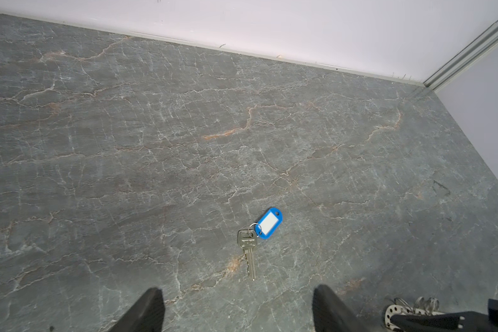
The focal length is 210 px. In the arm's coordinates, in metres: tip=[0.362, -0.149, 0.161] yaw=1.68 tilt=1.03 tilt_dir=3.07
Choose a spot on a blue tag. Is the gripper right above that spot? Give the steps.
Blue tag: pixel (267, 225)
Where the gripper would land: (189, 310)
Offset right in the image ≈ 0.089 m
Offset up in the image ≈ 0.088 m
Image right, in the arm's axes = (cos(yaw), sin(yaw)) = (cos(1.68), sin(1.68)) = (-0.109, 0.994)
Image up, in the arm's axes = (-sin(yaw), cos(yaw)) = (-0.994, -0.109)
Move = offset right · image right + offset up · image up = 0.089 · (-0.109, 0.994) + 0.088 · (-0.994, -0.109) = (-0.097, 0.079) m
New position = tip + move = (0.362, -0.149) + (-0.097, 0.079) = (0.265, -0.070) m
Distance to move = √((-0.097)² + 0.079²) = 0.125 m
Lined up (within 0.02 m)? 0.125 ≥ 0.02, so no
